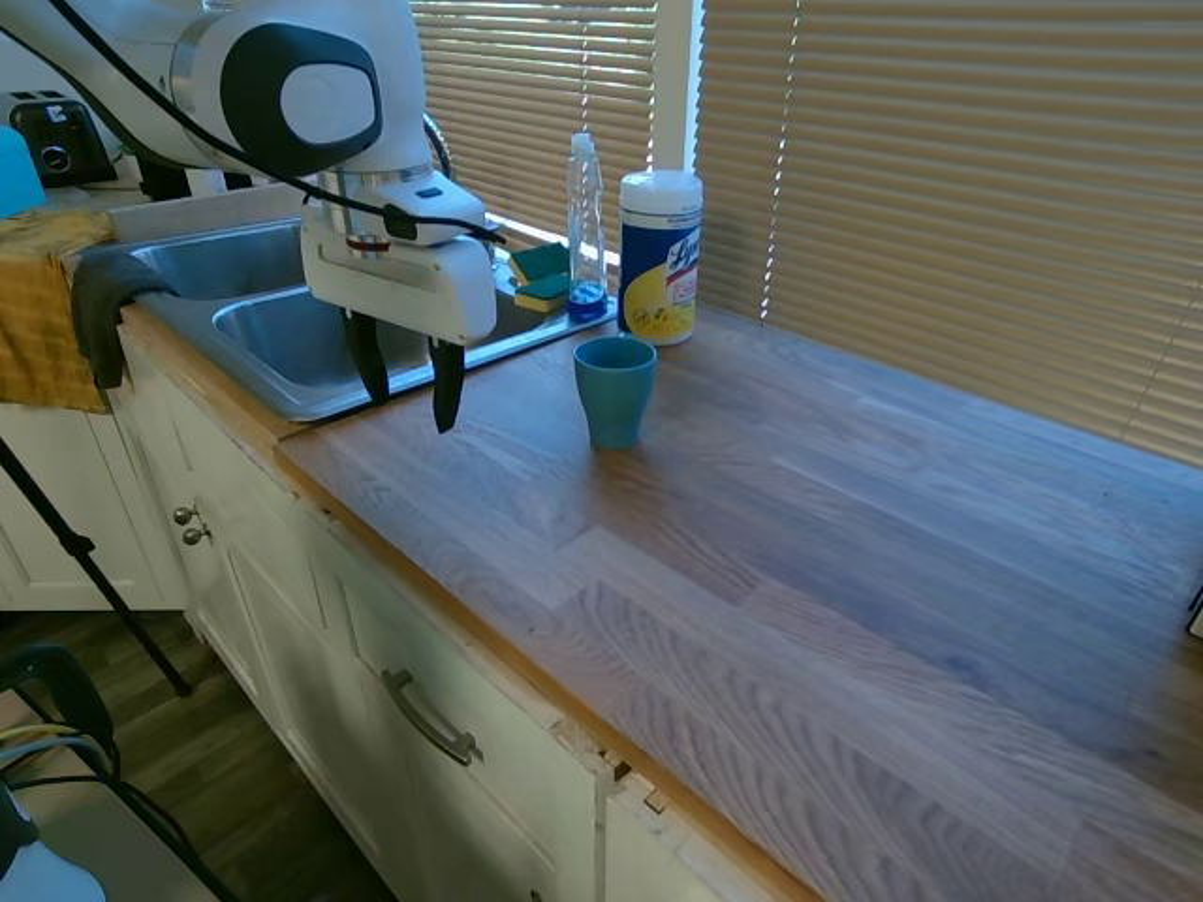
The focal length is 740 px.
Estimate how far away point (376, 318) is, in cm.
66.4
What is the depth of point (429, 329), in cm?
59.0
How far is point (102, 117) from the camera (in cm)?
48.9
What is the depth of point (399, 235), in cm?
54.0
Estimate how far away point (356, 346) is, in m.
0.670
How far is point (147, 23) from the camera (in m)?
0.465
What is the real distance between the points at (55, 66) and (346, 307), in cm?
25.0
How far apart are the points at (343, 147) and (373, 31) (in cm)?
8.6
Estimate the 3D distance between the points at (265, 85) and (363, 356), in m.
0.273
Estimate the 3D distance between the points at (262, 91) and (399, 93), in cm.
11.2
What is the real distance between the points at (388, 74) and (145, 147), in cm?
16.9
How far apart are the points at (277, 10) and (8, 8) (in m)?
0.139
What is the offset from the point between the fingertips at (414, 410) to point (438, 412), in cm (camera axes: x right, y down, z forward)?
3.1, 0.4, -4.0
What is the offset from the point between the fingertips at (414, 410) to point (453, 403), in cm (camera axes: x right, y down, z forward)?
4.3, -0.5, -3.4
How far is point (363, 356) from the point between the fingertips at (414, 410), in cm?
6.6
